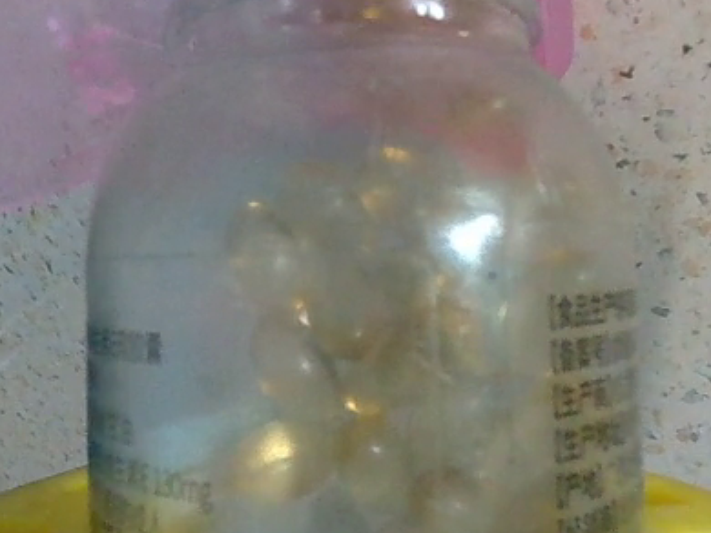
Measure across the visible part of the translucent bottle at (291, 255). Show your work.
Real span ≈ 4.8 cm
Edge pixels: (89, 260), (629, 249)
Span in the image = √((629 - 89)² + (260 - 249)²) = 540 px
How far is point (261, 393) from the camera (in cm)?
5.1
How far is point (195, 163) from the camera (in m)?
0.057
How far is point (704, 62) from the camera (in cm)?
8.7
